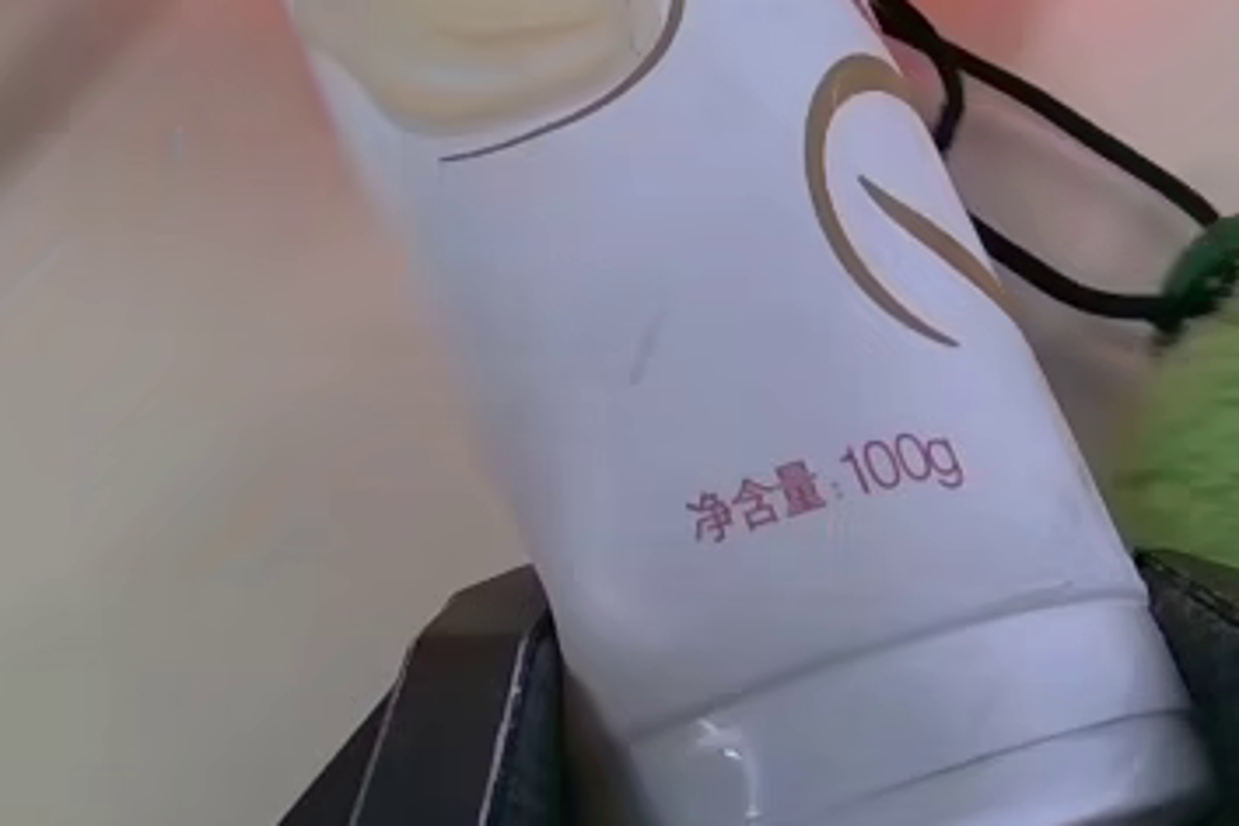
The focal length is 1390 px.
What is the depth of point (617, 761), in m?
0.08
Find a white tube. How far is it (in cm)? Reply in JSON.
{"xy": [869, 666], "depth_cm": 7.6}
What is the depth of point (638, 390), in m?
0.08
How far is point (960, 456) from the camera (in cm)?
8.2
